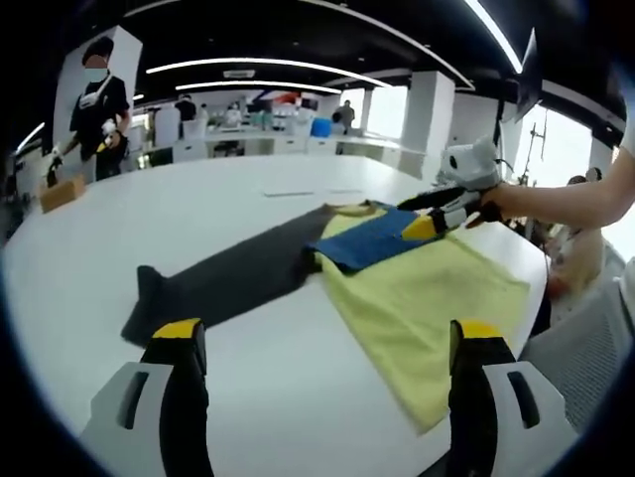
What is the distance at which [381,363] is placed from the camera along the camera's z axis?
17.1cm

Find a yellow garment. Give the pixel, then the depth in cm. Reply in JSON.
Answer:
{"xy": [417, 299], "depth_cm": 25.2}

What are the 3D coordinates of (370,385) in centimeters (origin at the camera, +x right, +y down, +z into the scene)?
(3.9, 13.5, 15.1)

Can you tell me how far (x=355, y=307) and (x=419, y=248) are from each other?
0.202 m

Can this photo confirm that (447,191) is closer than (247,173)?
Yes

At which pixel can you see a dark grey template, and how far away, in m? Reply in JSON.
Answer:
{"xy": [228, 278], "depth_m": 0.248}

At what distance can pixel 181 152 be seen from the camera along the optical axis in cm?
169.2

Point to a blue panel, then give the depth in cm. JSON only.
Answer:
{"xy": [372, 238], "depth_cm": 36.9}

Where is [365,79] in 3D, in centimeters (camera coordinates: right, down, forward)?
(110.0, -436.1, 472.5)

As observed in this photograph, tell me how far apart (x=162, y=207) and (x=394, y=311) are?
53.9cm

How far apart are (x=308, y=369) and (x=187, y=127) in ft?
8.088

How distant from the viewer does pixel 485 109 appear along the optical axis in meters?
3.186

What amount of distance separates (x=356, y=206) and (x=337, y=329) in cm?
34.0

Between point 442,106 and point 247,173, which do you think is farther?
point 442,106

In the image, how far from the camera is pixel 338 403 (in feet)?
0.438

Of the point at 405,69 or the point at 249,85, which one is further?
the point at 249,85

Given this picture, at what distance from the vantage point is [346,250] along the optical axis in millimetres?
323

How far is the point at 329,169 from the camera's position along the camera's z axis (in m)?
0.826

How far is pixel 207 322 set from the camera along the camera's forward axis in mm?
184

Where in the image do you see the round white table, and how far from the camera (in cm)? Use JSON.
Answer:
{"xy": [298, 189], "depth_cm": 57.0}

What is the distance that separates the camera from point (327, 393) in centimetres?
14.3
